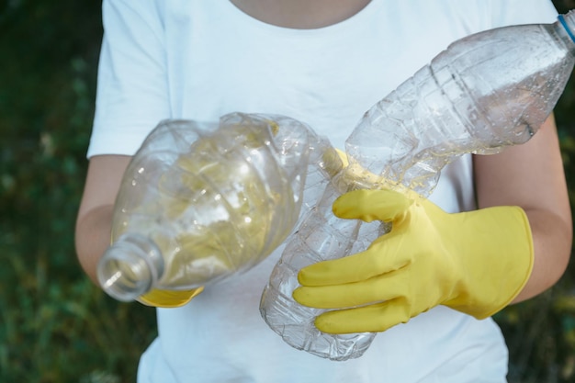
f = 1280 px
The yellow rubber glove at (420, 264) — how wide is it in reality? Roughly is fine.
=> 10 cm
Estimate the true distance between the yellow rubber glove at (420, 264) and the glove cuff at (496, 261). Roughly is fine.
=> 10 cm
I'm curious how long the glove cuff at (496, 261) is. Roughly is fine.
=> 10 cm
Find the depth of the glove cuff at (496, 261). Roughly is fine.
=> 113 cm
